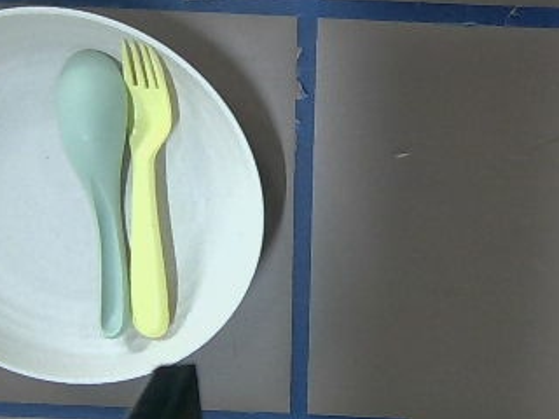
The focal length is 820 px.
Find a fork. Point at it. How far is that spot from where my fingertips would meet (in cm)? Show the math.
Where the fingertips would meet: pixel (443, 382), depth: about 15.9 cm
Fork: pixel (144, 72), depth: about 40.2 cm
Forward = object depth - fingertip depth = 40.2 - 15.9 = 24.3 cm
Right of the fingertips: about -13.0 cm
Down from the fingertips: about -9.4 cm
Total distance = sqrt(forward^2 + right^2 + down^2) = sqrt(24.3^2 + (-13.0)^2 + (-9.4)^2) = 29.1 cm
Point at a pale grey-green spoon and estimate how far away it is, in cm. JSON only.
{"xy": [93, 100], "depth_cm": 40.1}
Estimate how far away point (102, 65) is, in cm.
40.6
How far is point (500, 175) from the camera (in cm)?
42.8
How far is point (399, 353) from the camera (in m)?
0.463
